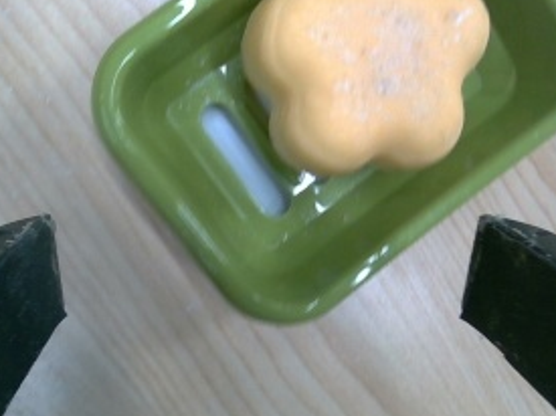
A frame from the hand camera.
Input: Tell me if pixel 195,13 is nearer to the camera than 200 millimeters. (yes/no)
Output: Yes
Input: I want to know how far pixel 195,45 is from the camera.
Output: Roughly 121 millimeters
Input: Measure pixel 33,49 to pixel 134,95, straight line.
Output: Roughly 49 millimeters
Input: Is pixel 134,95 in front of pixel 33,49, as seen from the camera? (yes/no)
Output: Yes
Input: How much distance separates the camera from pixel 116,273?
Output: Roughly 146 millimeters
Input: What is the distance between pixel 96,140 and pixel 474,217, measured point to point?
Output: Roughly 141 millimeters
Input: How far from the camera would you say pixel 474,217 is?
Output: Roughly 176 millimeters
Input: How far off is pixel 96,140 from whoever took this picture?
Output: Roughly 139 millimeters
